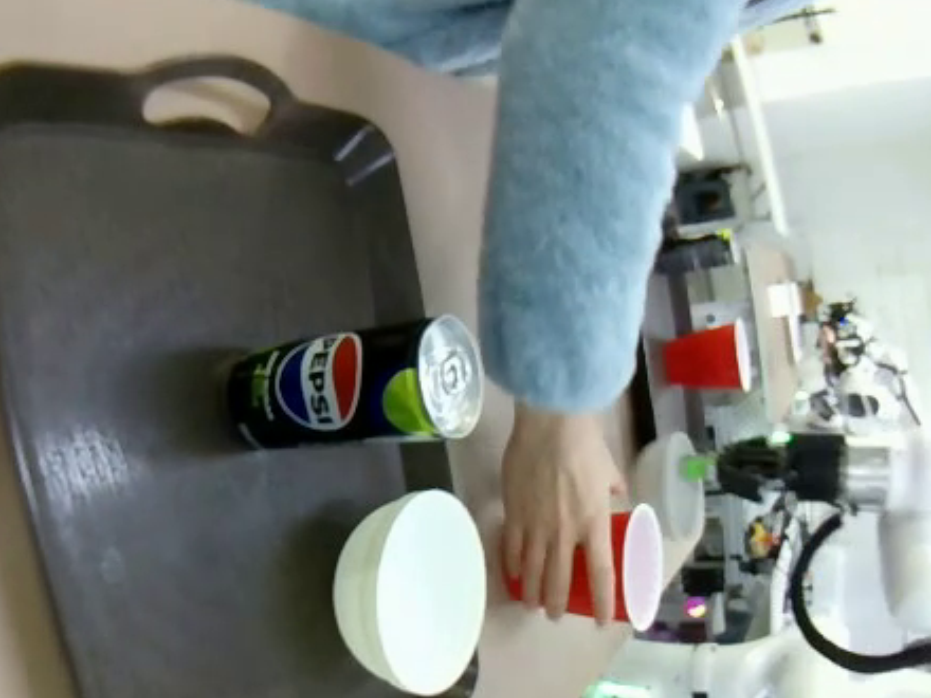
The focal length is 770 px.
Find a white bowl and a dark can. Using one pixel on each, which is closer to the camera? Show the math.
White bowl: pixel (413, 591), depth ≈ 39.8 cm
Dark can: pixel (348, 379), depth ≈ 31.4 cm
Depths: 31.4 < 39.8
Answer: dark can
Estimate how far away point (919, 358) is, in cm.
402.7
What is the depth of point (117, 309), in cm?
32.1
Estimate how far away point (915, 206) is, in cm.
385.6
